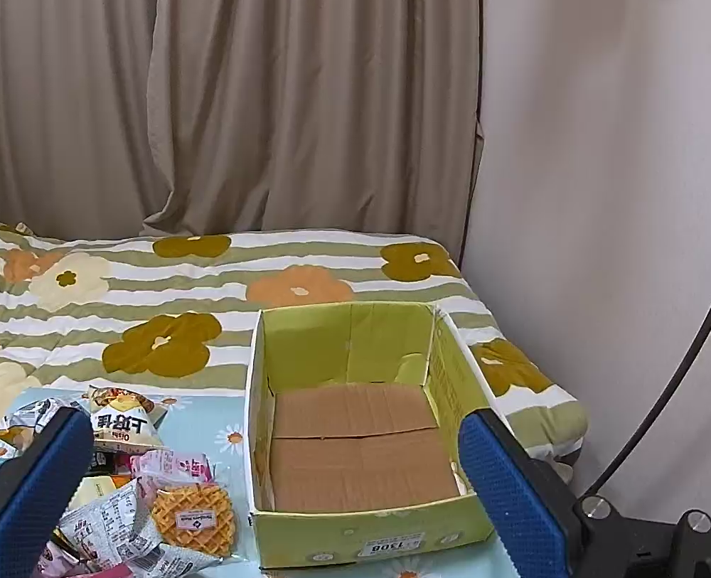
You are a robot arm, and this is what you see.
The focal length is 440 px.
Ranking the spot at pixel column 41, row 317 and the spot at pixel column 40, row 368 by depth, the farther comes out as the spot at pixel column 41, row 317.
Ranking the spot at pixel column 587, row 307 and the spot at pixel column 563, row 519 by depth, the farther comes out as the spot at pixel column 587, row 307.
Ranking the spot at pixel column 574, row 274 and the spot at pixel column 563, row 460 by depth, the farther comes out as the spot at pixel column 574, row 274.
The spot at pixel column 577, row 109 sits 91.6 cm from the camera.
